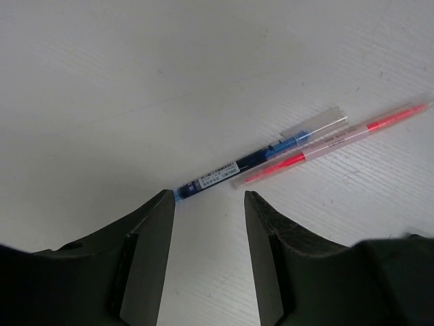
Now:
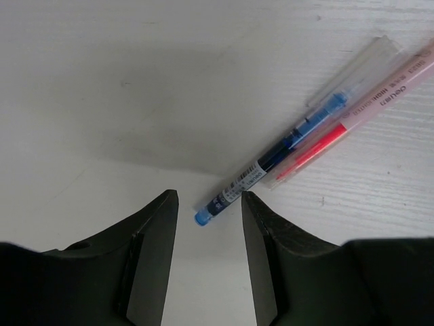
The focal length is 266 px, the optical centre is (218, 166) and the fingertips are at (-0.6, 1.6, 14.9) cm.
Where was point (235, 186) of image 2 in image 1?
[211, 175]
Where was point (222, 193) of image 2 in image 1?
[198, 178]
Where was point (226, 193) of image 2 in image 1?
[202, 179]
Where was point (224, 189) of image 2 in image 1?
[201, 176]
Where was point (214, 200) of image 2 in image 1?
[189, 183]
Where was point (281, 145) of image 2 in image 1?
[260, 154]
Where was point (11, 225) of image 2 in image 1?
out of view
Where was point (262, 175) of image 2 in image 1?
[236, 172]
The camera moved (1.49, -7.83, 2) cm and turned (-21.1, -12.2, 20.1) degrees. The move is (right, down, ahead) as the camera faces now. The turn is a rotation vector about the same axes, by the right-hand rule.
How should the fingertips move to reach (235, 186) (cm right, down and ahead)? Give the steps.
Match in image 1: (211, 175)
Lens distortion: small
Without the rotation = (211, 175) rotated by (21.1, 12.2, -20.1) degrees = (255, 66)
Shift in y = 66 - 186 = -120 px
Pixels from centre = 66 - 166 = -100 px
Depth = (focal length * move down - pixels from centre * move ahead) / shift = (266 * (-7.83) - (-100) * 2) / (-120) = (-2082.78 - (-200)) / (-120) = -1882.78 / (-120) = 15.7 cm
Right of the camera = (x - centre x) * depth / focal length = (235 - 218) * 15.7 / 266 = 1.0 cm
Down from the camera = (y - centre y) * depth / focal length = (186 - 166) * 15.7 / 266 = 1.2 cm
Offset = (right, down, depth) - fingertips = (1.0, 1.2, 15.7) - (-0.6, 1.6, 14.9) = (1.6, -0.4, 0.8) cm
Is that point where the fingertips would close? maybe
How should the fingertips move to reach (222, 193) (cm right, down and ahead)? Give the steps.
Match in image 1: (198, 178)
Lens distortion: small
Without the rotation = (198, 178) rotated by (21.1, 12.2, -20.1) degrees = (242, 75)
Shift in y = 75 - 193 = -118 px
Pixels from centre = 75 - 166 = -91 px
Depth = (focal length * move down - pixels from centre * move ahead) / shift = (266 * (-7.83) - (-91) * 2) / (-118) = (-2082.78 - (-182)) / (-118) = -1900.78 / (-118) = 16.1 cm
Right of the camera = (x - centre x) * depth / focal length = (222 - 218) * 16.1 / 266 = 0.2 cm
Down from the camera = (y - centre y) * depth / focal length = (193 - 166) * 16.1 / 266 = 1.6 cm
Offset = (right, down, depth) - fingertips = (0.2, 1.6, 16.1) - (-0.6, 1.6, 14.9) = (0.8, 0.0, 1.2) cm
Is that point where the fingertips would close? maybe
